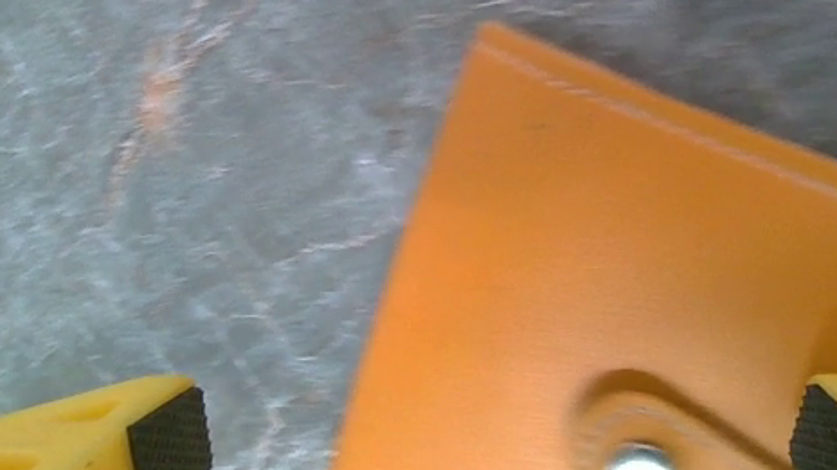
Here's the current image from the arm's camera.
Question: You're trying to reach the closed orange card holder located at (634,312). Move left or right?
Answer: right

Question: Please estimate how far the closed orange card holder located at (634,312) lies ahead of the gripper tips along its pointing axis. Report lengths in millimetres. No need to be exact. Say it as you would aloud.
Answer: fourteen millimetres

